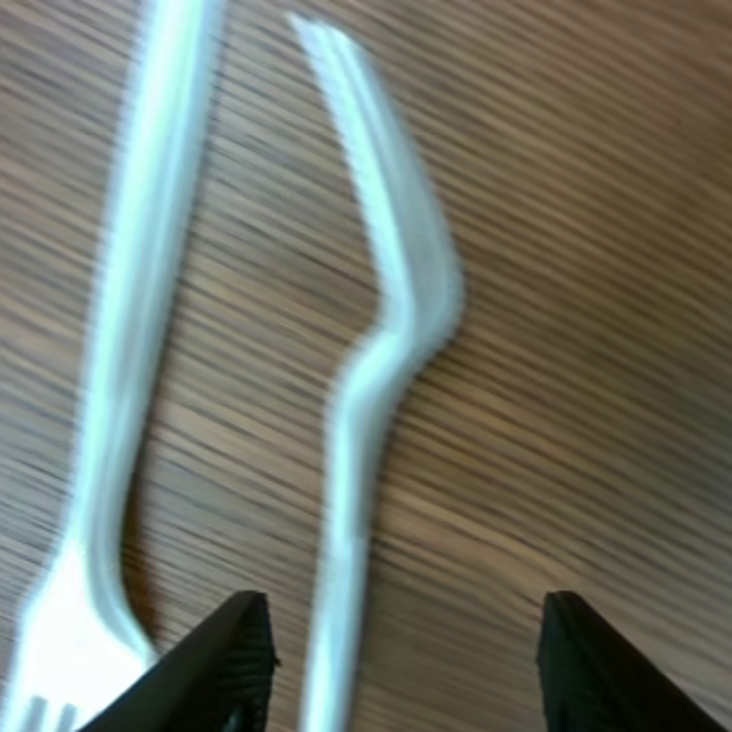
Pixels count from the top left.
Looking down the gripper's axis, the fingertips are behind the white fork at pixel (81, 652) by 3 cm.
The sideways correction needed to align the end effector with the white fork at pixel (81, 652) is 7 cm to the left.
